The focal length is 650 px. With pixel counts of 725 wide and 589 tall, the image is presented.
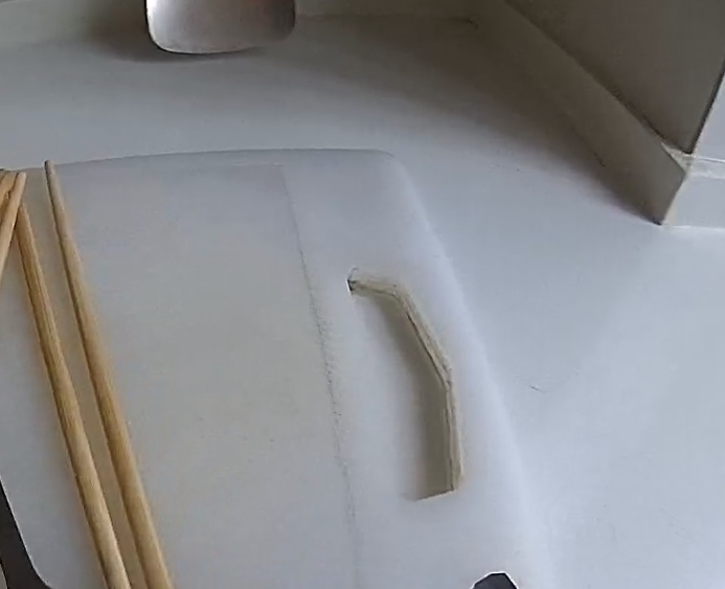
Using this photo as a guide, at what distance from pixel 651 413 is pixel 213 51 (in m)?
0.327

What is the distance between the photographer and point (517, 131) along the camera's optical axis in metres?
0.380

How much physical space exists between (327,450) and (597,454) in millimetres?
102

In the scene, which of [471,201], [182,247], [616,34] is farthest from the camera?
[616,34]

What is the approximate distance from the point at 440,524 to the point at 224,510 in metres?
0.066

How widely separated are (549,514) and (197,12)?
1.138ft

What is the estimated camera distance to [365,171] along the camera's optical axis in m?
0.305

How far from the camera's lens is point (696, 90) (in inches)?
12.26

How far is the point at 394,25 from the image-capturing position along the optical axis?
18.75 inches

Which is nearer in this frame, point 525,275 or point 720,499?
point 720,499

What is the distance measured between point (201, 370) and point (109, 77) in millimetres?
255

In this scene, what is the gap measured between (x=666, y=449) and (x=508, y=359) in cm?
7.4

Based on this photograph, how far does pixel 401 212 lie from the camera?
0.938 feet

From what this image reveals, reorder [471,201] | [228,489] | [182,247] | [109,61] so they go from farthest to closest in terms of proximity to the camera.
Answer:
[109,61] > [471,201] > [182,247] > [228,489]

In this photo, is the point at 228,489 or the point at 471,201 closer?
the point at 228,489

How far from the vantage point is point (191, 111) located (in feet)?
1.134

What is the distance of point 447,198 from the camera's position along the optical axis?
31.5cm

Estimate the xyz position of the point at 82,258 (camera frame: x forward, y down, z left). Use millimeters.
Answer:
(238, -17, 109)

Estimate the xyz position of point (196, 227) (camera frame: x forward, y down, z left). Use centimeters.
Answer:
(25.9, -2.9, 6.7)

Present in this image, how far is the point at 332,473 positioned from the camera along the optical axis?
190mm

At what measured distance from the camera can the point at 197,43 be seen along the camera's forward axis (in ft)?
1.271

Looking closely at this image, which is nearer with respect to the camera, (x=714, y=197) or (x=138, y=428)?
(x=138, y=428)

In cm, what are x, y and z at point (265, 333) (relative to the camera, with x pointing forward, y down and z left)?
(22.4, 1.4, 3.4)
